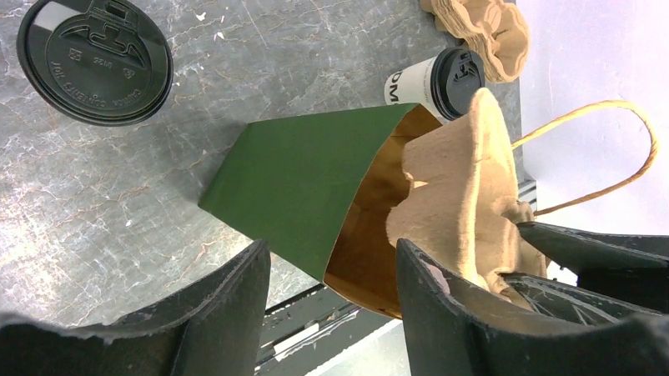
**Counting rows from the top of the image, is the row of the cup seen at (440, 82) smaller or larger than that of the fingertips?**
Smaller.

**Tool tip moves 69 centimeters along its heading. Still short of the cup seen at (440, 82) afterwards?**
Nope.

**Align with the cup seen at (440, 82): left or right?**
right

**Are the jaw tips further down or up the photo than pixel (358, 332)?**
Up.

